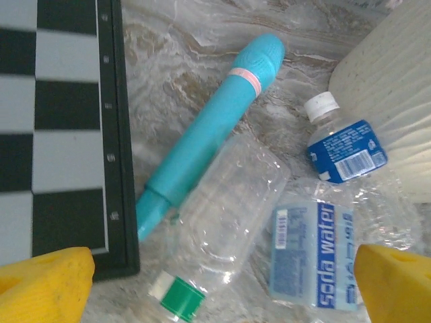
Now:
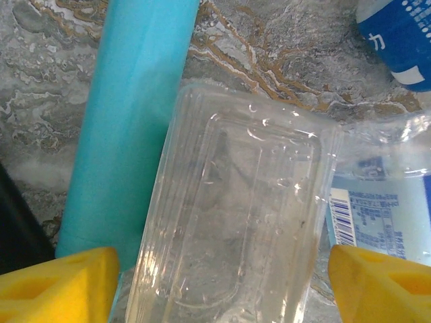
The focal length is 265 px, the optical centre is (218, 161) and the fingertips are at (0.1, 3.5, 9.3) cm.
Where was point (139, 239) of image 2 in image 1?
[187, 193]
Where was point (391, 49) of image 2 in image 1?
[319, 160]
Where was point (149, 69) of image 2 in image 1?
[221, 125]
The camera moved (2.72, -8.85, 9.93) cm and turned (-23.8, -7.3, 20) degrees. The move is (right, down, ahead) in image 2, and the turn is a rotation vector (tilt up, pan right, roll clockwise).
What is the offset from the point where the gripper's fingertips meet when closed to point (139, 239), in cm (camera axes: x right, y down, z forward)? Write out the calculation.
Same point in image 1: (187, 193)
Lens distortion: small
With the camera's turn undone = (187, 193) rotated by (23.8, 7.3, -20) degrees = (214, 86)
Parallax in y = 86 - 239 = -153 px
Pixels from centre = 86 - 161 = -75 px
Depth = (focal length × move down - pixels from centre × move ahead) / parallax = (265 × (-8.85) - (-75) × 9.93) / (-153) = (-2345.25 - (-744.75)) / (-153) = -1600.5 / (-153) = 10.5 cm
Right of the camera = (x - centre x) × depth / focal length = (139 - 218) × 10.5 / 265 = -3.1 cm
Down from the camera = (y - centre y) × depth / focal length = (239 - 161) × 10.5 / 265 = 3.1 cm
From the fingertips = (right, down, depth) - fingertips = (-3.1, 3.1, 10.5) - (0.1, 3.5, 9.3) = (-3.2, -0.4, 1.2) cm
Between the fingers? maybe
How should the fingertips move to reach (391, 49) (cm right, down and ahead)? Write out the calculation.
Same point in image 1: (319, 160)
Lens distortion: small
With the camera's turn undone = (319, 160) rotated by (23.8, 7.3, -20) degrees = (347, -9)
Parallax in y = -9 - 49 = -58 px
Pixels from centre = -9 - 161 = -170 px
Depth = (focal length × move down - pixels from centre × move ahead) / parallax = (265 × (-8.85) - (-170) × 9.93) / (-58) = (-2345.25 - (-1688.1)) / (-58) = -657.15 / (-58) = 11.3 cm
Right of the camera = (x - centre x) × depth / focal length = (391 - 218) × 11.3 / 265 = 7.4 cm
Down from the camera = (y - centre y) × depth / focal length = (49 - 161) × 11.3 / 265 = -4.8 cm
From the fingertips = (right, down, depth) - fingertips = (7.4, -4.8, 11.3) - (0.1, 3.5, 9.3) = (7.3, -8.3, 2.0) cm
Between the fingers? no
